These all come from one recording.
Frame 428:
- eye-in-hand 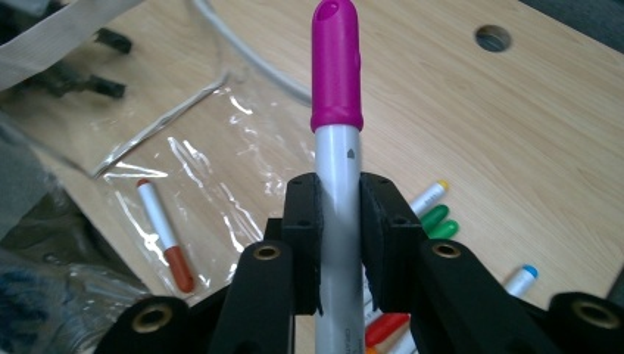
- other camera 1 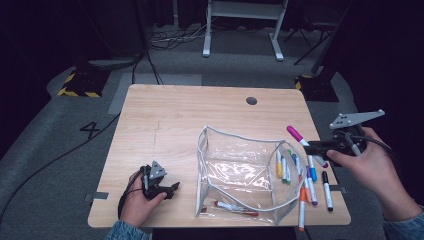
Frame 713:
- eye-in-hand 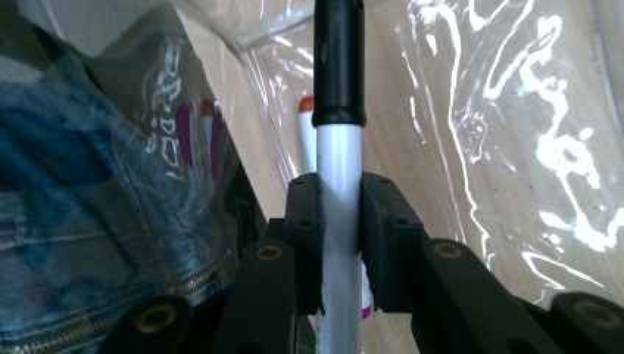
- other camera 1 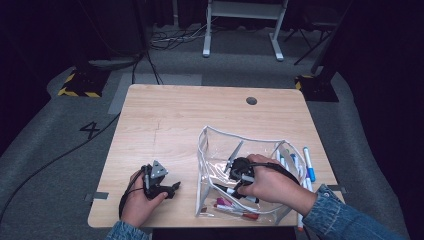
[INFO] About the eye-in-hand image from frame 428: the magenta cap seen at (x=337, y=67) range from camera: 11.5 cm
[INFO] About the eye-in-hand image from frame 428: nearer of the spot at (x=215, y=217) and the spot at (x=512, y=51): the spot at (x=215, y=217)
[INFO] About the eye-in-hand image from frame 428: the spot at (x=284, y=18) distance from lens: 45.5 cm
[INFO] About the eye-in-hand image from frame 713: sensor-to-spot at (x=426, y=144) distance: 19.3 cm
